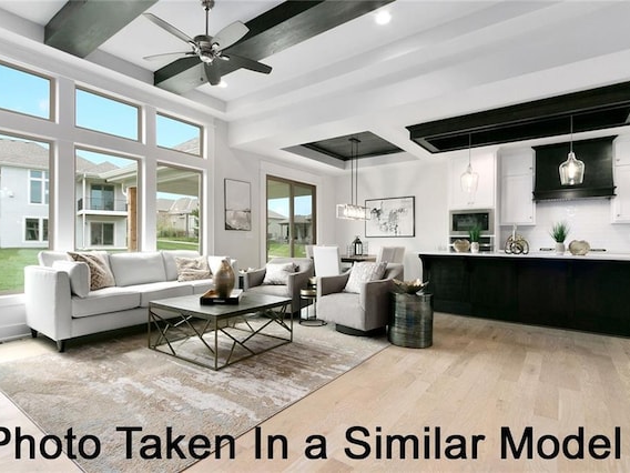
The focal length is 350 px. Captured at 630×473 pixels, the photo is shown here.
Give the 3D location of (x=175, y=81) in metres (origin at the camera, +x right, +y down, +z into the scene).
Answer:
(-1.79, -1.99, 4.48)

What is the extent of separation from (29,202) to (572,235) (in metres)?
7.85

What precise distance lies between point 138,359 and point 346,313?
2071mm

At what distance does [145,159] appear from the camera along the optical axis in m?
4.95

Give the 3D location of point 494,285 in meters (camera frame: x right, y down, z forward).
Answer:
(2.40, 0.66, 4.75)

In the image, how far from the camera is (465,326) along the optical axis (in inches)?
173

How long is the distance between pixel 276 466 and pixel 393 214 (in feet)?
21.6

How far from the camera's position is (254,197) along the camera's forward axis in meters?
6.45

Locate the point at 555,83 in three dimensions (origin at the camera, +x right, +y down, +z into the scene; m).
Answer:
(2.39, -1.52, 3.54)

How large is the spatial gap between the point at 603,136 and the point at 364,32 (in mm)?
4333

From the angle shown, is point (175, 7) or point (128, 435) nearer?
point (128, 435)

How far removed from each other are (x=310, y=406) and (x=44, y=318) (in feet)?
9.30

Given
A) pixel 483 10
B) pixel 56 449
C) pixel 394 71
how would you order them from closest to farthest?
pixel 56 449 → pixel 483 10 → pixel 394 71

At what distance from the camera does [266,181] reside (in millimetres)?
6845

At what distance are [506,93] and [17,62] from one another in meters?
5.23

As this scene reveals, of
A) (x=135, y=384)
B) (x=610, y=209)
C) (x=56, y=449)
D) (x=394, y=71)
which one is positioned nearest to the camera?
(x=56, y=449)

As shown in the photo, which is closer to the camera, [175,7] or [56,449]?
[56,449]

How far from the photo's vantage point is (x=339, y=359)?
3.15 meters

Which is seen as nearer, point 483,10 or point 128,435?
point 128,435

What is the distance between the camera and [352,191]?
8.45 m

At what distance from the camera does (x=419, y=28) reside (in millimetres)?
3482

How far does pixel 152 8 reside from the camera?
332 cm

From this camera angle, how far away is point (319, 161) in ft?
24.3
